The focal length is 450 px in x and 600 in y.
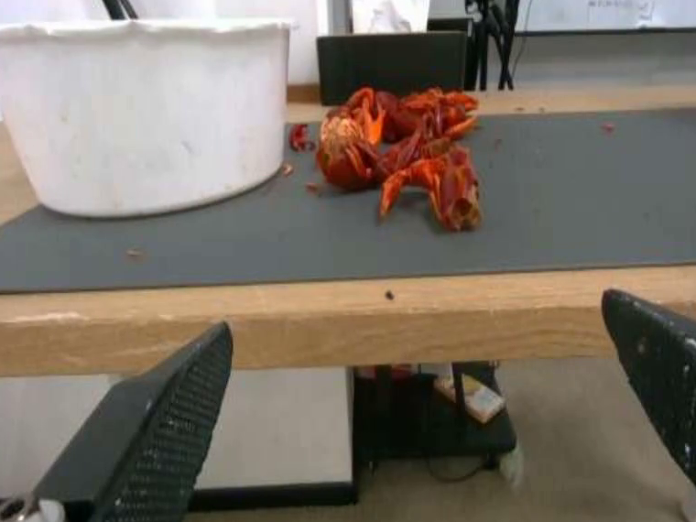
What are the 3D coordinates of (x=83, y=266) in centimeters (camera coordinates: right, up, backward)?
(-14.3, -0.2, -25.1)

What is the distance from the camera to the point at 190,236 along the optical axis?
10.91 inches

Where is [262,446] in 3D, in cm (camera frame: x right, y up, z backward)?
(-20.5, -33.5, -107.6)

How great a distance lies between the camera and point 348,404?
1051mm

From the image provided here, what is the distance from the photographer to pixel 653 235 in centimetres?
24.1

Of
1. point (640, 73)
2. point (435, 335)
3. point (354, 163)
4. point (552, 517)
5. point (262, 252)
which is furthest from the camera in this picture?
point (640, 73)

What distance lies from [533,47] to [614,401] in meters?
1.889

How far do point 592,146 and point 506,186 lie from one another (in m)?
0.151

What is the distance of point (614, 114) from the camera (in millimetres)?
542

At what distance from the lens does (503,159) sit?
38.5 centimetres

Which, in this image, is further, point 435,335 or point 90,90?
point 90,90

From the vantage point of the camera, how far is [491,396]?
48.29 inches

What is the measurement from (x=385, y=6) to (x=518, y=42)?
225.9 centimetres

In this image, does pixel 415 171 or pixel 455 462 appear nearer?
pixel 415 171

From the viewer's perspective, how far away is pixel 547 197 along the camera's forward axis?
11.89 inches

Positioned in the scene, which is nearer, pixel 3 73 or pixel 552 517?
pixel 3 73

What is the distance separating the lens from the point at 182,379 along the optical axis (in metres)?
0.095

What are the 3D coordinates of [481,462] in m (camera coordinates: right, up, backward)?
(0.363, -0.410, -1.177)

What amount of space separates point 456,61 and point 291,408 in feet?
2.212

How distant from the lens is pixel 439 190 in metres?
0.269

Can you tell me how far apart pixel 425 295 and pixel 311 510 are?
3.313 feet

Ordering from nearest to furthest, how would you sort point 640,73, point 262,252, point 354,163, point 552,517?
point 262,252 → point 354,163 → point 552,517 → point 640,73

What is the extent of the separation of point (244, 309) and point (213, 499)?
3.435 feet
